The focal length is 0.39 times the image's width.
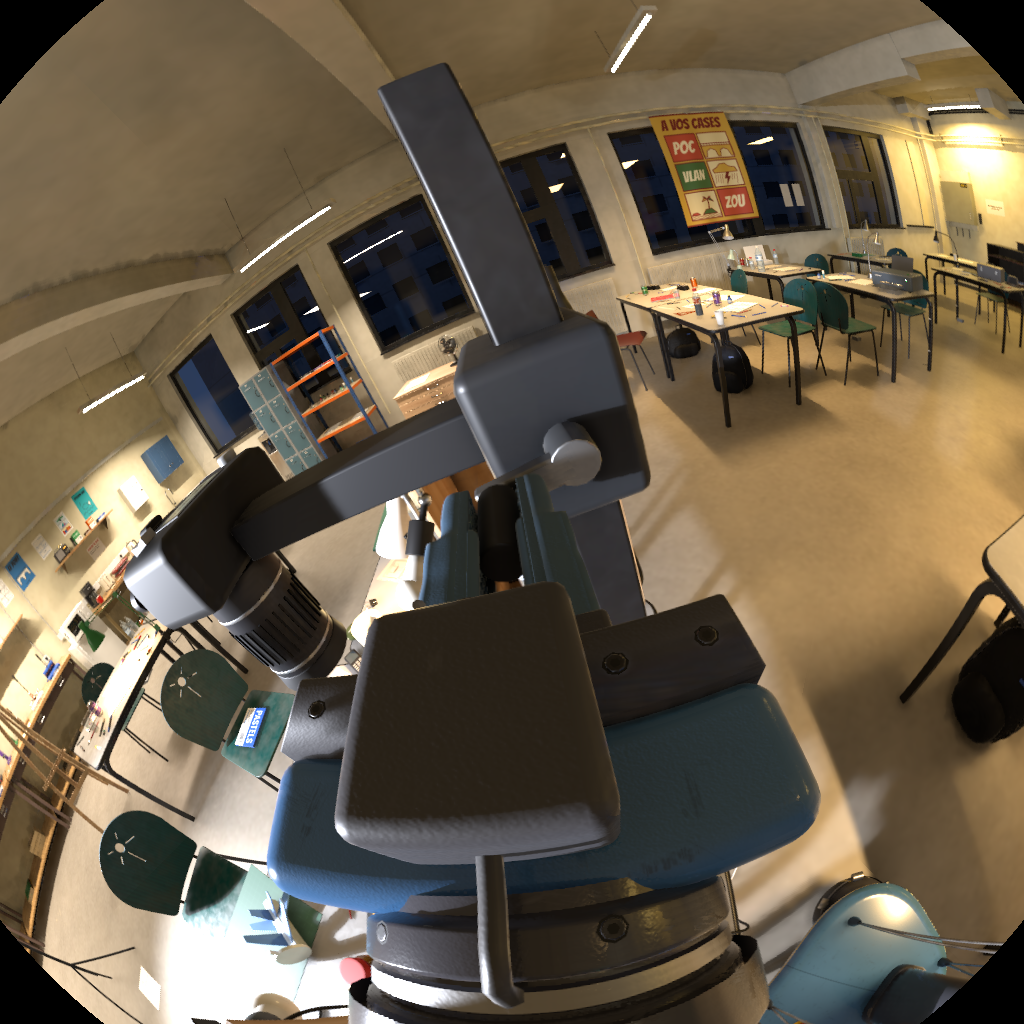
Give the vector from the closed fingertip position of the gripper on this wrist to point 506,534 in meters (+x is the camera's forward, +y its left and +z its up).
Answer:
(-0.031, -0.003, -0.007)

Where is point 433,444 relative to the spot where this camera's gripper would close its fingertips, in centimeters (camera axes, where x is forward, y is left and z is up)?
(4.2, 3.6, 3.5)

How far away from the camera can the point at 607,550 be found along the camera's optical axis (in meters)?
0.25

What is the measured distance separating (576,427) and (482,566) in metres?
0.07

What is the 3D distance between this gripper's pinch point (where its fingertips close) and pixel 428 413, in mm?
94

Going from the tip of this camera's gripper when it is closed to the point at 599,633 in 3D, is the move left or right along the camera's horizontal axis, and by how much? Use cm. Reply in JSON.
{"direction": "right", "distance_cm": 2.1}

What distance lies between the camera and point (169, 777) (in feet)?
5.36

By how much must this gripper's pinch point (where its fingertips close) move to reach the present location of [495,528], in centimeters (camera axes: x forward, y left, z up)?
(-2.7, 0.1, -0.5)

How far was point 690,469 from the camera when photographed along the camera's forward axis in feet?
7.60

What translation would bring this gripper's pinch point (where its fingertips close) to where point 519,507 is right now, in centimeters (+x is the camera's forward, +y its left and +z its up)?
(-2.3, -0.7, 0.2)

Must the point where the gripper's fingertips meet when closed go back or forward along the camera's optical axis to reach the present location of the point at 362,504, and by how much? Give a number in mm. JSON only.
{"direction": "forward", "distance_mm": 58}

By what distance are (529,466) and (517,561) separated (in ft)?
0.14

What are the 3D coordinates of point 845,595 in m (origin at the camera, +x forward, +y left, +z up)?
(1.235, -1.423, -0.356)

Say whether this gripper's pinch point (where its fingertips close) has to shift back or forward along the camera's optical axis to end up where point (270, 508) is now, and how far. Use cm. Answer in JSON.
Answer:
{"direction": "forward", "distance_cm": 5.4}

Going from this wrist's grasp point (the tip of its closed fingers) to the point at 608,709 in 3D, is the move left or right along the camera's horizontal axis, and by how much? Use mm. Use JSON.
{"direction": "right", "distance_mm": 20}

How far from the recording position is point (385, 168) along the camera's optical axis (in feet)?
11.18

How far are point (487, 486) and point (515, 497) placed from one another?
0.57 inches

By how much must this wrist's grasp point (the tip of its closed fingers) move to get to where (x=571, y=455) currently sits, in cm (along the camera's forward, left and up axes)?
(-0.7, -2.8, 2.2)

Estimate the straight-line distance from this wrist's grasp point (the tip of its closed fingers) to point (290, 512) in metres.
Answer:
0.14

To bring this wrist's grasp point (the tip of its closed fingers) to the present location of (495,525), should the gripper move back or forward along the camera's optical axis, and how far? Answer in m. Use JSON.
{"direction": "back", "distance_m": 0.026}
